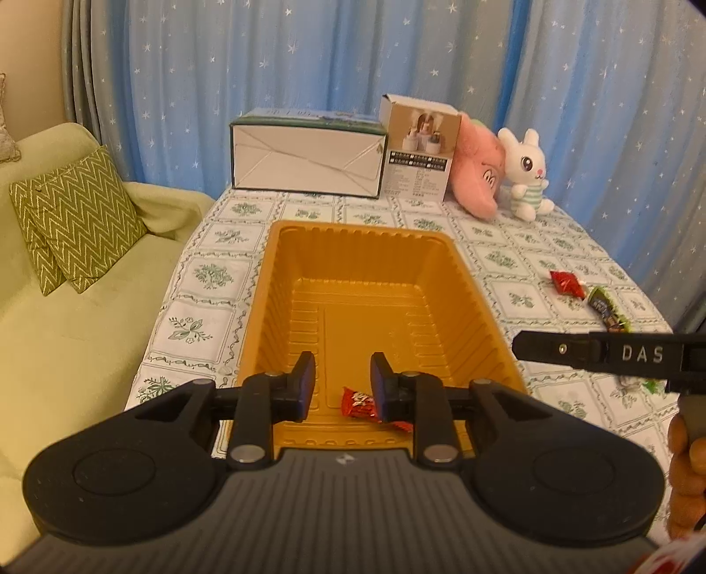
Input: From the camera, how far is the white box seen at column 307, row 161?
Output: 54.7 centimetres
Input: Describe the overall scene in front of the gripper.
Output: A table with a patterned cloth holds a large orange-yellow tub, two boxes, plush toys and some small wrapped packets. A pale green sofa with zigzag cushions is on the left, and blue and grey curtains with stars hang behind the table. Black gripper parts are in the foreground, and part of a hand shows at the right edge.
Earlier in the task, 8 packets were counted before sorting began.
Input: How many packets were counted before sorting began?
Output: 8 packets
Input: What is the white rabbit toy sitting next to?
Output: The white rabbit toy is next to a pink plush toy on the table.
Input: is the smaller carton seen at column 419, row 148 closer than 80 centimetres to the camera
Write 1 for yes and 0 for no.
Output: 1
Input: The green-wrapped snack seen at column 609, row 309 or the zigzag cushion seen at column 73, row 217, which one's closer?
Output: The green-wrapped snack
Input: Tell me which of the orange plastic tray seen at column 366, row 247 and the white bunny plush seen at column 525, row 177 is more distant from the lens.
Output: The white bunny plush
